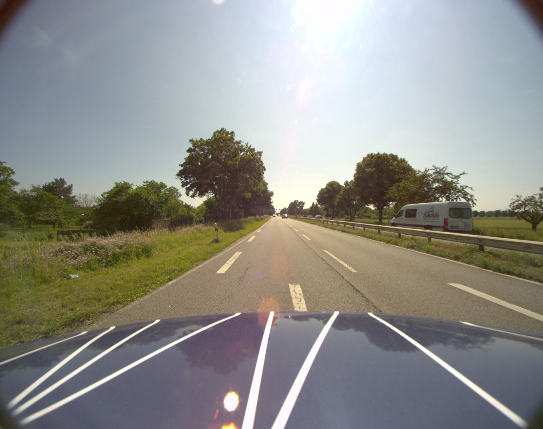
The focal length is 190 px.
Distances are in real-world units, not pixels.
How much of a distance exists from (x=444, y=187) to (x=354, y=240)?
2007 cm

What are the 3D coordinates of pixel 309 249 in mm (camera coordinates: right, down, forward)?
(1711, 1507, 8769)

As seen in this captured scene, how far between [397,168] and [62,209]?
61.0 m

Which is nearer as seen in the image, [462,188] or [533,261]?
[533,261]

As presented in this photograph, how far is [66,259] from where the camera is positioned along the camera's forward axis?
5.51m

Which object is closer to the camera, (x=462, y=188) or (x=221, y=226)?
(x=221, y=226)

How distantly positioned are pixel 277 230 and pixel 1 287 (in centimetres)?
1598

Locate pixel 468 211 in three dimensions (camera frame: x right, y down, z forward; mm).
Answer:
(12417, -349, 12091)

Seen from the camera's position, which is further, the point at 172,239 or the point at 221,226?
the point at 221,226

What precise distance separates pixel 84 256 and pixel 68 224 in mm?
42428

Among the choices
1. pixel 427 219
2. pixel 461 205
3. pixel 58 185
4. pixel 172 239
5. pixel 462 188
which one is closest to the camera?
pixel 172 239

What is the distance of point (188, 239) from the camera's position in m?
10.6

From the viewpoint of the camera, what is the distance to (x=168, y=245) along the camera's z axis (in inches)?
346

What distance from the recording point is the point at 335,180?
76070 mm

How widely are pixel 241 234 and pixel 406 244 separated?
10.7 meters

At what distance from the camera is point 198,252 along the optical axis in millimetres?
8568

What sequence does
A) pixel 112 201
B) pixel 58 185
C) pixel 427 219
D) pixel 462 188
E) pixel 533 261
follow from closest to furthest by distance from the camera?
1. pixel 533 261
2. pixel 427 219
3. pixel 112 201
4. pixel 462 188
5. pixel 58 185

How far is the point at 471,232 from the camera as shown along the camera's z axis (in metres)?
11.9

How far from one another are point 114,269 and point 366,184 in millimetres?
37951

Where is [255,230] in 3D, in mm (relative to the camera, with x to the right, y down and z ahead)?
(-1697, 1416, 19315)

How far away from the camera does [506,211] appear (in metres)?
30.1

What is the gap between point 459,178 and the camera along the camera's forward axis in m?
23.6

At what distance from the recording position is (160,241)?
9080 millimetres
